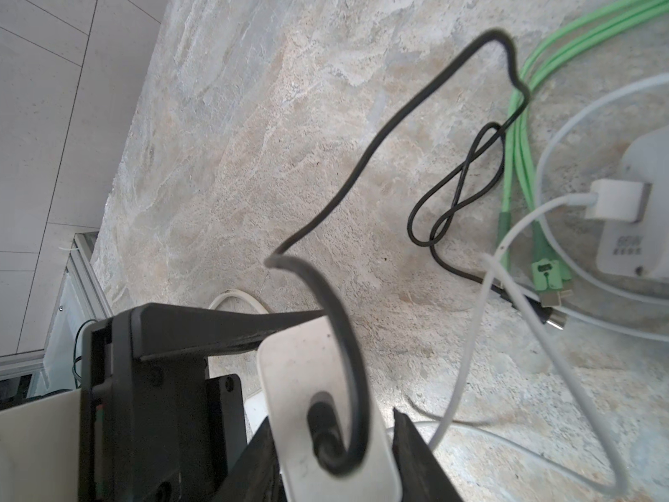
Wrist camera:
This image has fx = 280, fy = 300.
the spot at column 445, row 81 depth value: 17.8 centimetres
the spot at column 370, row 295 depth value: 19.6 centimetres
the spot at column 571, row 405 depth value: 13.5 centimetres
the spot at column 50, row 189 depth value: 44.0 centimetres
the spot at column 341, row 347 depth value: 8.2 centimetres
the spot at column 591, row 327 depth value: 13.4 centimetres
